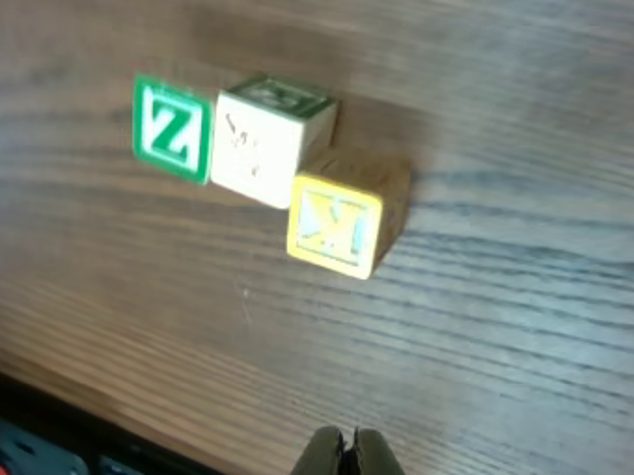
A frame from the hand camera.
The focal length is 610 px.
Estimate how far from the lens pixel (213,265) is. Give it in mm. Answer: 262 millimetres.
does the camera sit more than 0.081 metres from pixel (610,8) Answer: Yes.
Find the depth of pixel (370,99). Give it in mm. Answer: 199 millimetres.
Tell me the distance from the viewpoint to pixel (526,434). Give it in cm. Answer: 23.1 centimetres.
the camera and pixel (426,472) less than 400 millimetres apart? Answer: Yes.
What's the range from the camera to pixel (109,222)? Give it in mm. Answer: 279 millimetres.
